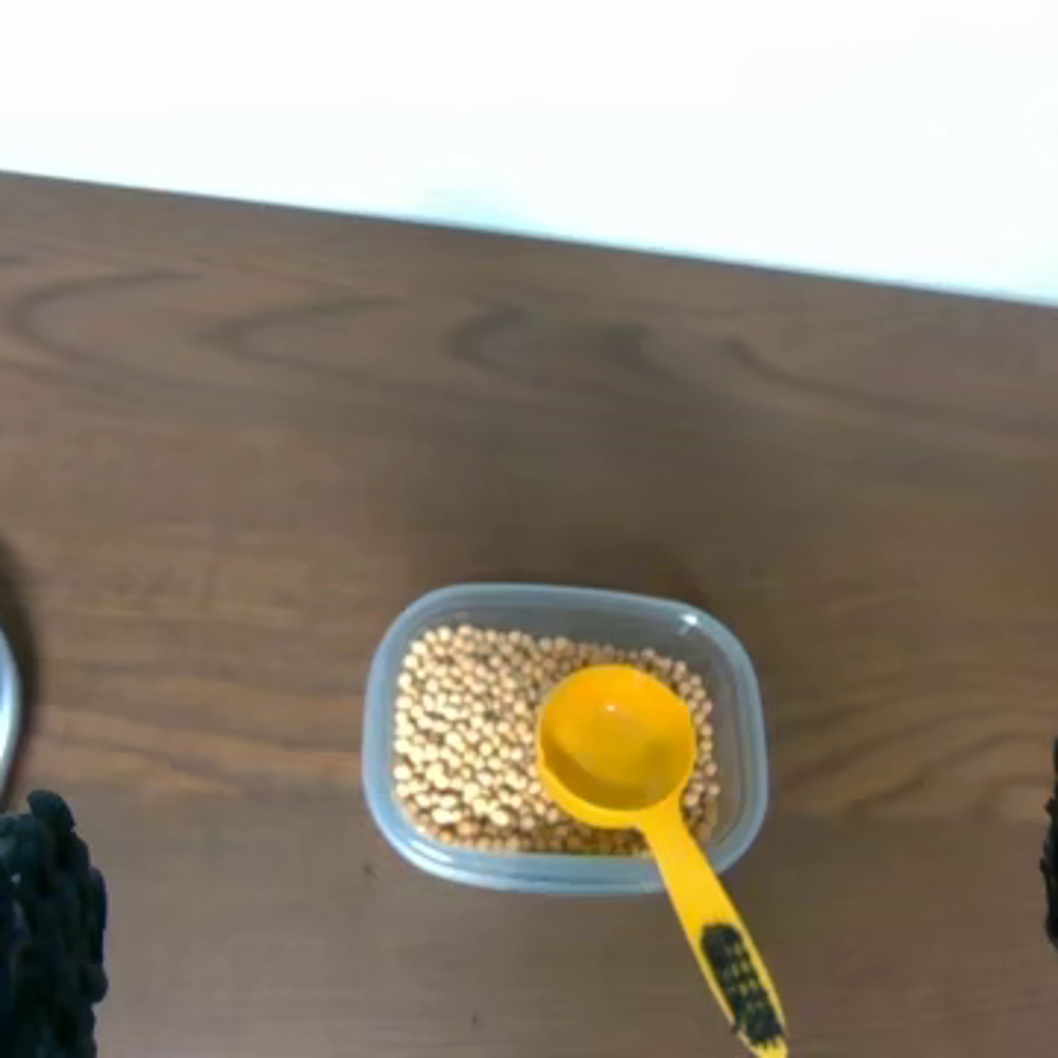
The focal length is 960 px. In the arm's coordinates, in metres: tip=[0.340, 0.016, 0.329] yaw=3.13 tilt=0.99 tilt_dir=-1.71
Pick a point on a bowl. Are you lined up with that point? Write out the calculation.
Bowl: at (636, 621)
Going straight down, the gripper lands at: (381, 1042)
Error right in the picture: about 0.093 m
Error up in the picture: about 0.160 m
Picture right, in the arm's axes = (cos(yaw), sin(yaw)) = (cos(3.13), sin(3.13)) = (-1.000, 0.012)
Picture up, in the arm's axes = (-sin(yaw), cos(yaw)) = (-0.012, -1.000)
Move = error right * picture right + error up * picture up = 0.093 * (-1.000, 0.012) + 0.160 * (-0.012, -1.000) = (-0.095, -0.159) m
New position = tip + move = (0.340, 0.016) + (-0.095, -0.159) = (0.245, -0.143) m
Distance to move = sqrt((-0.095)^2 + (-0.159)^2) = 0.185 m
Lined up (within 0.02 m)? 0.185 >= 0.02, so no
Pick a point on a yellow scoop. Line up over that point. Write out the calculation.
Yellow scoop: at (615, 718)
Going straight down, the gripper lands at: (381, 1042)
Error right in the picture: about 0.083 m
Error up in the picture: about 0.117 m
Picture right, in the arm's axes = (cos(yaw), sin(yaw)) = (cos(3.13), sin(3.13)) = (-1.000, 0.012)
Picture up, in the arm's axes = (-sin(yaw), cos(yaw)) = (-0.012, -1.000)
Move = error right * picture right + error up * picture up = 0.083 * (-1.000, 0.012) + 0.117 * (-0.012, -1.000) = (-0.084, -0.116) m
New position = tip + move = (0.340, 0.016) + (-0.084, -0.116) = (0.256, -0.100) m
Distance to move = sqrt((-0.084)^2 + (-0.116)^2) = 0.143 m
Lined up before moving (within 0.02 m)? 0.143 >= 0.02, so no
